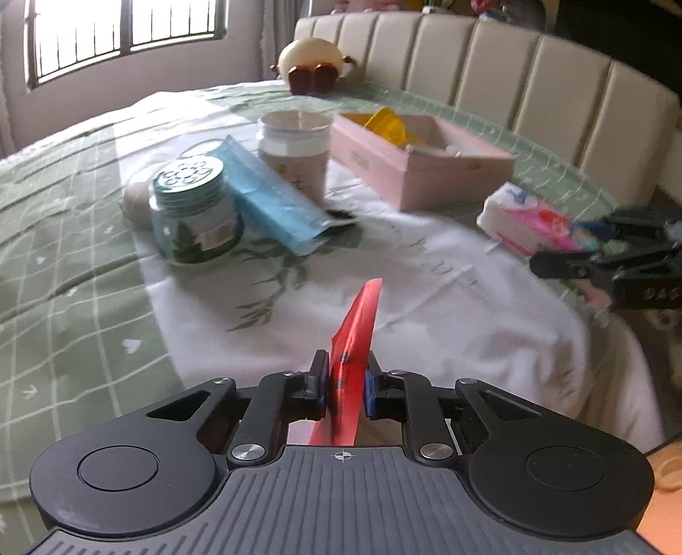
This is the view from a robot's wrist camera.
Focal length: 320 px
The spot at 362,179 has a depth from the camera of 40.3 centimeters.
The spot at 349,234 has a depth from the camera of 29.9 centimeters.
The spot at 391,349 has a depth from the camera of 20.8 centimeters.
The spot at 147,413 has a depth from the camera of 6.8 centimeters.
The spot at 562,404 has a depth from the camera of 17.7 centimeters.
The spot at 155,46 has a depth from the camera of 130.2 centimeters.
